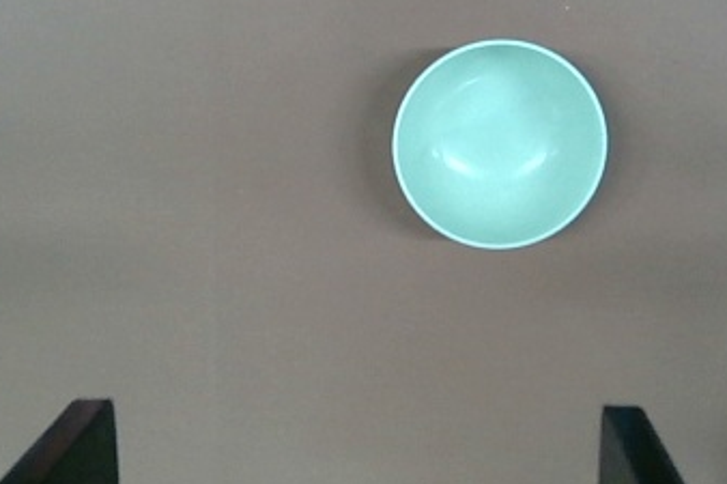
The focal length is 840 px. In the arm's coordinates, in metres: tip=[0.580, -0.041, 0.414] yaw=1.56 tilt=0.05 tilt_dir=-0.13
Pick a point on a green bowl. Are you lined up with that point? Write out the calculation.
Green bowl: pixel (502, 140)
Where the gripper would land: (401, 117)
Gap right in the image: about 0.068 m
Gap up in the image: about -0.022 m
Image right, in the arm's axes = (cos(yaw), sin(yaw)) = (cos(1.56), sin(1.56)) = (0.011, 1.000)
Image up, in the arm's axes = (-sin(yaw), cos(yaw)) = (-1.000, 0.011)
Move = gap right * image right + gap up * image up = 0.068 * (0.011, 1.000) + (-0.022) * (-1.000, 0.011) = (0.023, 0.068) m
New position = tip + move = (0.580, -0.041) + (0.023, 0.068) = (0.603, 0.027) m
Distance to move = sqrt(0.023^2 + 0.068^2) = 0.072 m
Lined up (within 0.02 m)? 0.072 >= 0.02, so no
